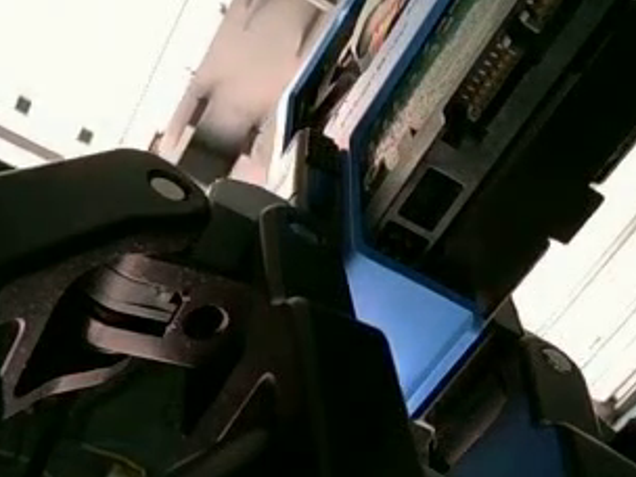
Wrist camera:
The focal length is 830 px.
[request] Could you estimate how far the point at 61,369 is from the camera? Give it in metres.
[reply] About 0.10 metres.
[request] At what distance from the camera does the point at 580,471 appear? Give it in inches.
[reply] About 4 inches.
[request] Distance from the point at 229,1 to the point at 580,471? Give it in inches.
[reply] About 16 inches.
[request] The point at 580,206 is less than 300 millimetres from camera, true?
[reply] Yes.
